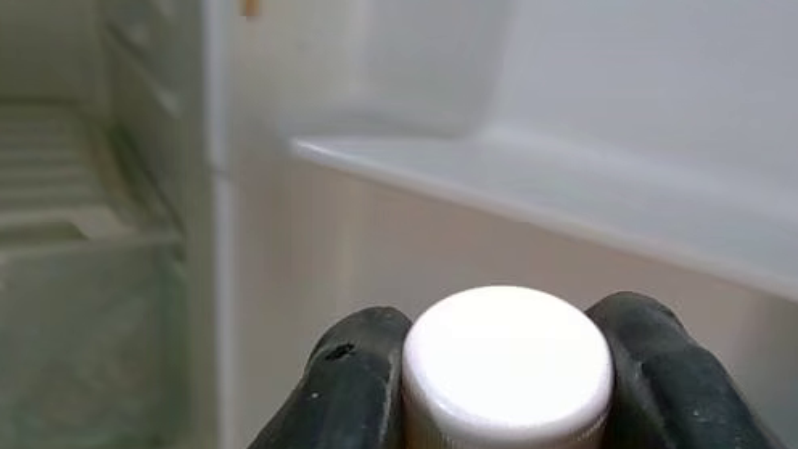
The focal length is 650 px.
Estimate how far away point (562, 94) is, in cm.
27.5
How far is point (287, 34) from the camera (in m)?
0.262
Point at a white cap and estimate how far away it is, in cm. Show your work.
Position in the image: (507, 367)
Opposite edges: (406, 403), (607, 403)
Size in the image = 607 - 406 = 201 px
Physical size: about 2.4 cm
Distance = focal length * physical size / size in the image = 650 * 2.4 / 201 = 7.8 cm
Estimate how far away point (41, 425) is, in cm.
52.2
